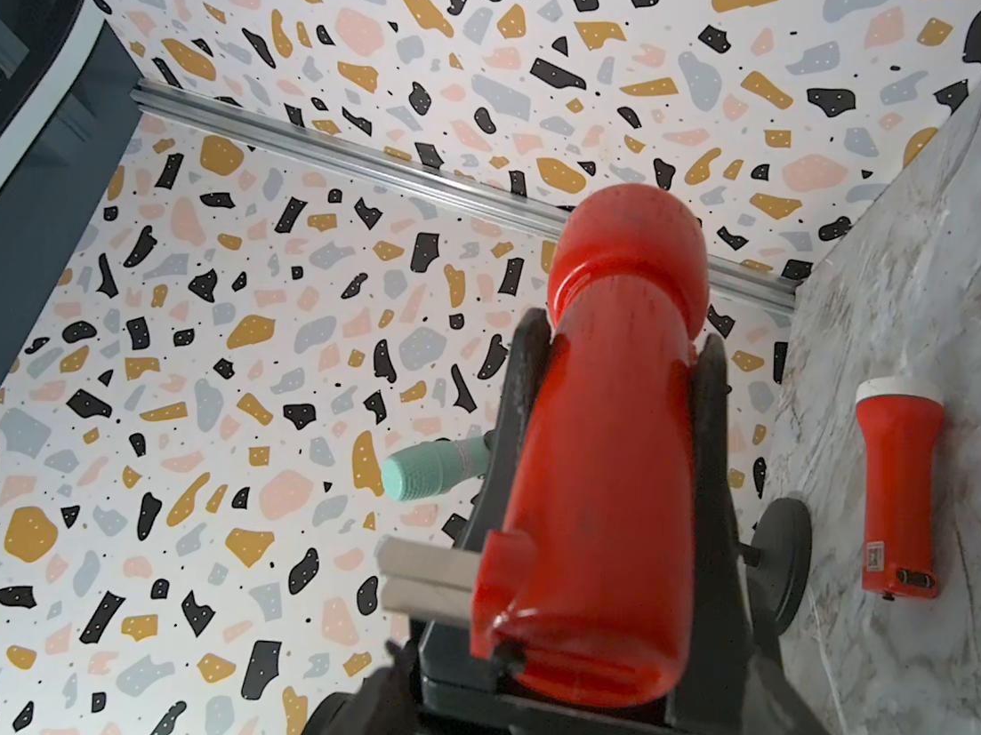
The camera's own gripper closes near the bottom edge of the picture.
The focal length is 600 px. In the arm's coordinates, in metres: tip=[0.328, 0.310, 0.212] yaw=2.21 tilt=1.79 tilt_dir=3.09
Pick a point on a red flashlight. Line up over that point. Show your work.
Red flashlight: at (902, 415)
Going straight down, the gripper lands at: (576, 695)
Gap right in the picture ≈ 0.143 m
Gap up in the picture ≈ 0.244 m
Picture right, in the arm's axes = (cos(yaw), sin(yaw)) = (cos(2.21), sin(2.21)) = (-0.597, 0.803)
Picture up, in the arm's axes = (-sin(yaw), cos(yaw)) = (-0.803, -0.597)
Move = gap right * picture right + gap up * picture up = 0.143 * (-0.597, 0.803) + 0.244 * (-0.803, -0.597) = (-0.281, -0.031) m
Goal = tip + move = (0.328, 0.310) + (-0.281, -0.031) = (0.047, 0.279) m
Distance to move = sqrt((-0.281)^2 + (-0.031)^2) = 0.283 m
Already lined up (within 0.02 m)? 0.283 >= 0.02, so no
